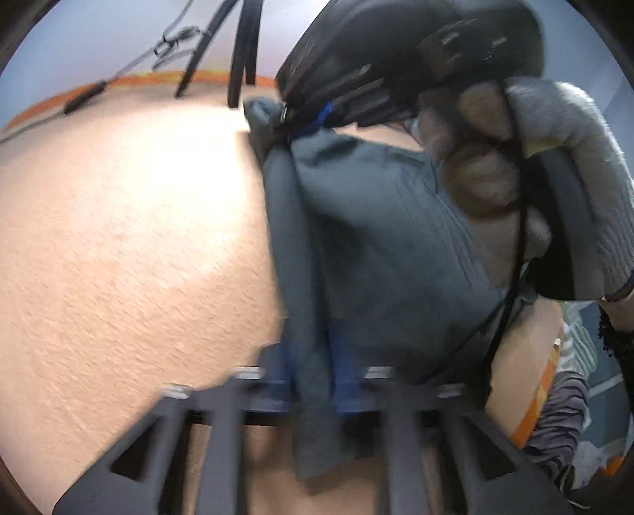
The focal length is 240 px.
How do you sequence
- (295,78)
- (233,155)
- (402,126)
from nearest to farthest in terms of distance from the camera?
1. (295,78)
2. (233,155)
3. (402,126)

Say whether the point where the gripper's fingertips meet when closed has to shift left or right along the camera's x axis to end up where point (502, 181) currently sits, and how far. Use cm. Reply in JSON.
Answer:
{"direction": "right", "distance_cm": 5.9}

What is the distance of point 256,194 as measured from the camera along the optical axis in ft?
0.573

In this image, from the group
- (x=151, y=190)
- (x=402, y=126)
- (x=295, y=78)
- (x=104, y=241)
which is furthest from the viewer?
(x=402, y=126)

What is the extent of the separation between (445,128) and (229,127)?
0.215m

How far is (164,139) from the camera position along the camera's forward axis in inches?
6.76

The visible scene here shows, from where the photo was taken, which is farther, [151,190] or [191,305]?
[151,190]

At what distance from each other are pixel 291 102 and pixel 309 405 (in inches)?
5.86

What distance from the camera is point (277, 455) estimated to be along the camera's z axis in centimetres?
9.1

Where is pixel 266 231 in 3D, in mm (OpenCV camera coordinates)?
(-31, -21, 160)

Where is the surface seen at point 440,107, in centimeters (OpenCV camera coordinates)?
(4.3, -5.3, 6.2)

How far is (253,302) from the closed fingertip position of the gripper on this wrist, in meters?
0.035

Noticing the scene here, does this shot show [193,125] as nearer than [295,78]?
No

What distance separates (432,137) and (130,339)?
0.530 ft

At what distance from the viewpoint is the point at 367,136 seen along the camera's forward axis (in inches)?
12.41

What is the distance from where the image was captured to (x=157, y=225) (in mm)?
131

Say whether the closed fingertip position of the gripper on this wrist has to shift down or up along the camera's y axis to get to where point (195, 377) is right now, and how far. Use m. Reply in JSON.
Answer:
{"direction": "down", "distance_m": 0.021}

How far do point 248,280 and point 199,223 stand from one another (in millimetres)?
50

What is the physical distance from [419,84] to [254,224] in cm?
13.0

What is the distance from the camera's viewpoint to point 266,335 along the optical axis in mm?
126

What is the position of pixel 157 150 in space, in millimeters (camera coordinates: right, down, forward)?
(-133, -96, 162)

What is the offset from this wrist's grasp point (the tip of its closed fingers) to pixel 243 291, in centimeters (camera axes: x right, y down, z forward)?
(-3.9, -1.9, 0.2)

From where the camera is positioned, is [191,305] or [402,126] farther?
[402,126]

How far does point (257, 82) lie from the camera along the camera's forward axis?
0.991 ft

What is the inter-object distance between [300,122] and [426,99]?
3.38 inches

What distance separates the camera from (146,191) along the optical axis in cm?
13.9

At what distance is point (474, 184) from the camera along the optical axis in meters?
0.064
